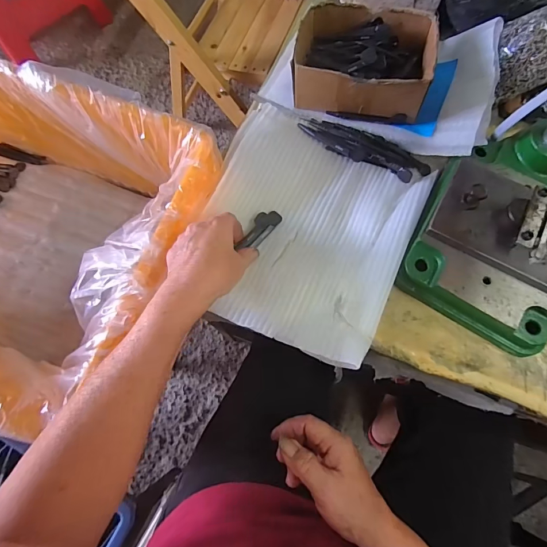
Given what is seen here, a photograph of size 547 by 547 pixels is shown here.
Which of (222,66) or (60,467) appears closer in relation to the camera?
(60,467)

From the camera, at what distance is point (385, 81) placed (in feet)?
1.280

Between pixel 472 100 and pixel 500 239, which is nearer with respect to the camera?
pixel 500 239

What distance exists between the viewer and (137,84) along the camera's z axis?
3.712ft

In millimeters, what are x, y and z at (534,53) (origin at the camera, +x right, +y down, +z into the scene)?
(305, -257, 405)

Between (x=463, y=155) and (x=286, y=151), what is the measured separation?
0.668 ft

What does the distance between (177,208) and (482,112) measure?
0.366m

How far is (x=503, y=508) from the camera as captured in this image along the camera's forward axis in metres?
0.406

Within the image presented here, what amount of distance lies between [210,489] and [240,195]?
29.7 cm

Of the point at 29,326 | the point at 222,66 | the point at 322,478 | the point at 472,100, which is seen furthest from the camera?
the point at 222,66

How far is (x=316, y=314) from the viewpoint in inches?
14.68

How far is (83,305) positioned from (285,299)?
0.215 m

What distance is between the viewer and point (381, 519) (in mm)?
309

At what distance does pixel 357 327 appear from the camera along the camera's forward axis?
36.1 cm

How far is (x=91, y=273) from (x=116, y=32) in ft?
3.753

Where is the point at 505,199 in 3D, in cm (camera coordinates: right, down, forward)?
(24.2, -7.9, 37.4)

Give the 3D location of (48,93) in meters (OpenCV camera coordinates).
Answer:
(-0.268, -0.216, 0.436)

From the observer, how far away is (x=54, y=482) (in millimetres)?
251

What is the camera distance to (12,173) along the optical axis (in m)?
0.609

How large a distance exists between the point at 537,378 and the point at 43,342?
62.4cm

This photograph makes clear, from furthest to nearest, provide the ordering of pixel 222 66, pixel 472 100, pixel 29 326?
pixel 222 66
pixel 29 326
pixel 472 100

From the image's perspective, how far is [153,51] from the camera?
115.0 cm

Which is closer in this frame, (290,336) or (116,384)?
(116,384)
